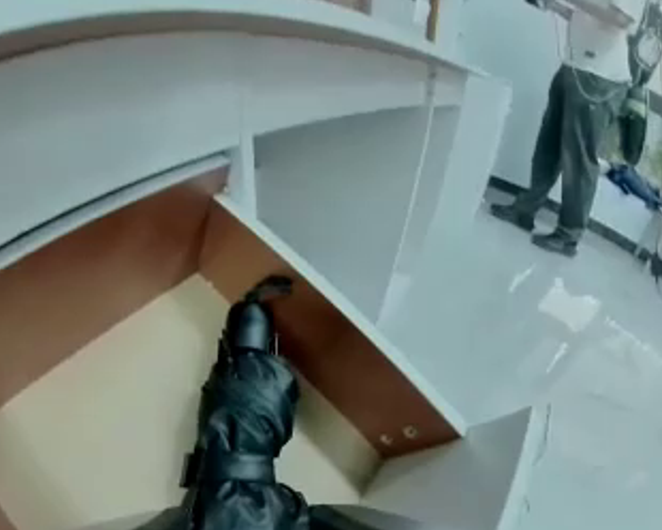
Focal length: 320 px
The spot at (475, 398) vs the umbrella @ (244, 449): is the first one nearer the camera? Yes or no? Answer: no
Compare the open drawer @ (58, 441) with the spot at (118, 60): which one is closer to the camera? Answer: The spot at (118, 60), I think.
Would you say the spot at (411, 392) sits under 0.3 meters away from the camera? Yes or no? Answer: yes
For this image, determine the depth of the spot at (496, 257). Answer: Around 158.6 centimeters.
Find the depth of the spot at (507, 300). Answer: I'd estimate 132.2 centimeters.
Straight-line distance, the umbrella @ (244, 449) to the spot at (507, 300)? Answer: I get 138.7 centimeters.
